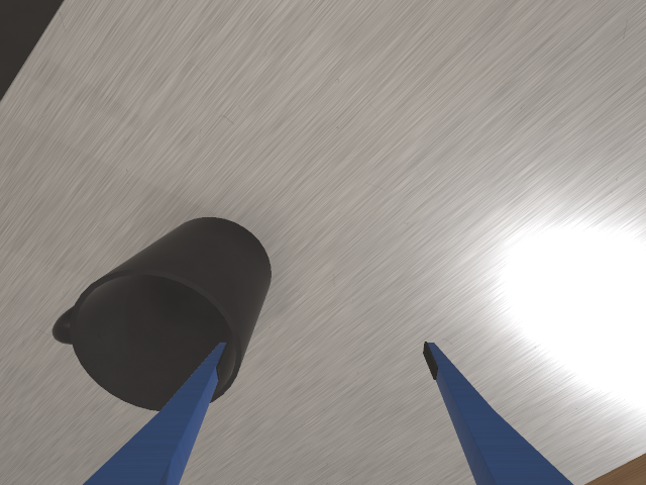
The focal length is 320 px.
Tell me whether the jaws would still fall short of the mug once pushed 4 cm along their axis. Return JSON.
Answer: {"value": true}
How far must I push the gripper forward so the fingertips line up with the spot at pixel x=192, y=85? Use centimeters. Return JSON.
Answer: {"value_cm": 12.2}
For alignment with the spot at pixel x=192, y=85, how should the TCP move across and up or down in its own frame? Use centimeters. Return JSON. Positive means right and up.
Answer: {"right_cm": -8.9, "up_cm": 11.3}
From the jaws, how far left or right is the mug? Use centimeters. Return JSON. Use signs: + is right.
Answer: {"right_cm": -12.0}
